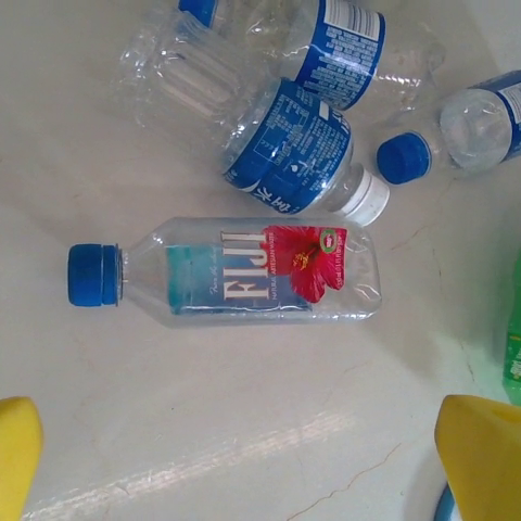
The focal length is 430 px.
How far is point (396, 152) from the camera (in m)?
0.269
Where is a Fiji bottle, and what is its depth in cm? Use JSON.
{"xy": [200, 271], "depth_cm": 20.0}
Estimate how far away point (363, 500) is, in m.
0.275
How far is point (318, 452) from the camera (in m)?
0.268
